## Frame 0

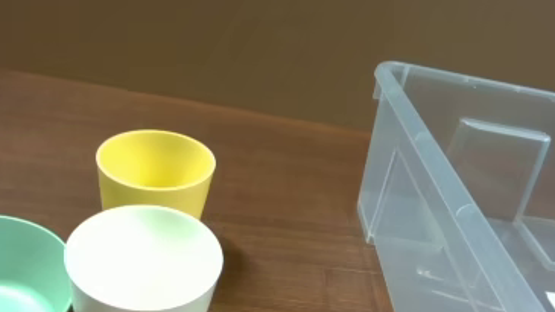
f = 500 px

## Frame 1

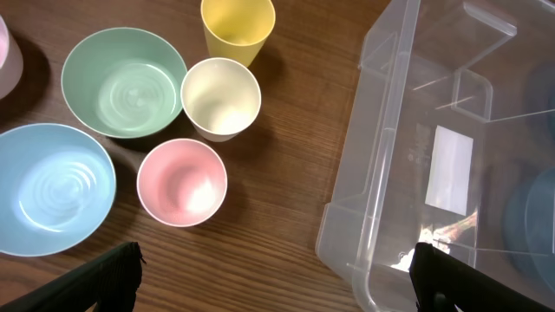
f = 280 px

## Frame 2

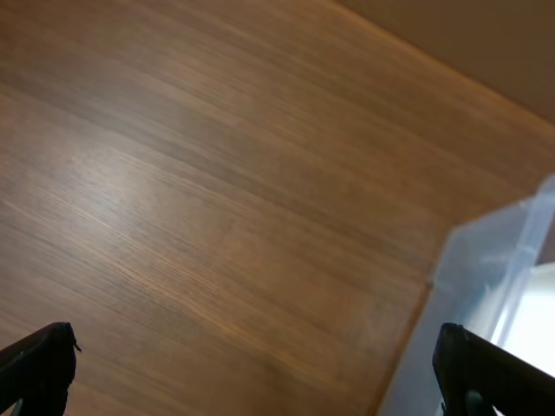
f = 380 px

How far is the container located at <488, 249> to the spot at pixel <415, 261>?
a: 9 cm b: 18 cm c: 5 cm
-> a
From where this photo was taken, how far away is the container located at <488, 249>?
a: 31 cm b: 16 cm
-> a
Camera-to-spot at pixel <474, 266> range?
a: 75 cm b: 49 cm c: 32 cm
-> c
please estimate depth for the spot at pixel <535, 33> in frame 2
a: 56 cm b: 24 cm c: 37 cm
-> c
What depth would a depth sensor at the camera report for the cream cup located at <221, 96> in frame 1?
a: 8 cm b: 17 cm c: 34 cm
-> c
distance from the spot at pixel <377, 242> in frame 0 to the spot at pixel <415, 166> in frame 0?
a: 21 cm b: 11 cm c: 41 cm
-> b
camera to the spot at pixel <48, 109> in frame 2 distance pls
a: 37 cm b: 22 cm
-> a
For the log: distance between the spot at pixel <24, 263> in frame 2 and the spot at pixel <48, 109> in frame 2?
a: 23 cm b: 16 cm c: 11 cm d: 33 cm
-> b
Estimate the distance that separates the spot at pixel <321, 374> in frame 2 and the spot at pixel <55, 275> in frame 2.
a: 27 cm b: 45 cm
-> a
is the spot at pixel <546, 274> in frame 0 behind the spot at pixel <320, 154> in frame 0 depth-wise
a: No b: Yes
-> a
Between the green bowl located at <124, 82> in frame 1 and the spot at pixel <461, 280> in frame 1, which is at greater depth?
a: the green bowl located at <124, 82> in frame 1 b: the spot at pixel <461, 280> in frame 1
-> a
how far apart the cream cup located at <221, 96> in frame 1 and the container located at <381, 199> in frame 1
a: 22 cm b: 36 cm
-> a
